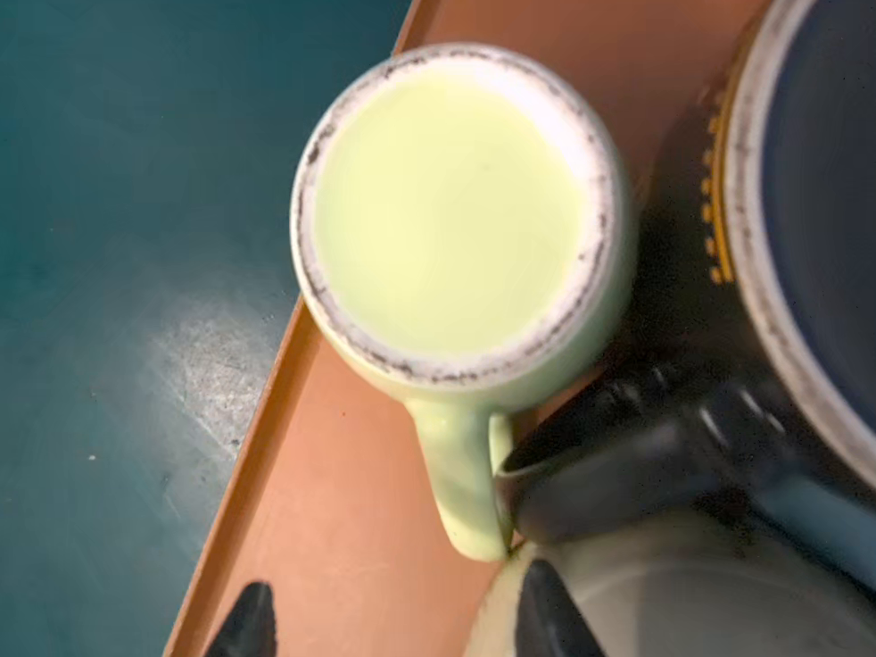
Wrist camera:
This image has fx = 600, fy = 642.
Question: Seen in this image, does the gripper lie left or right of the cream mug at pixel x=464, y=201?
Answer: Left.

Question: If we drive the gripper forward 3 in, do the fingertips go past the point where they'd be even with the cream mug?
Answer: Yes.

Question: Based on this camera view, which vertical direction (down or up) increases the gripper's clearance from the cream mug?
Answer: Down.

